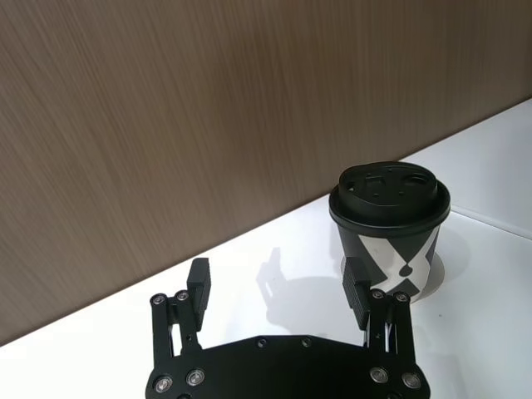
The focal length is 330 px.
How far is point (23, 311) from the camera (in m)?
0.336
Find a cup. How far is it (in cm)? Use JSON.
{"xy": [388, 207], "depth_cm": 21.5}
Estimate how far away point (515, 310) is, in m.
0.244
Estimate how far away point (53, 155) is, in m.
0.294
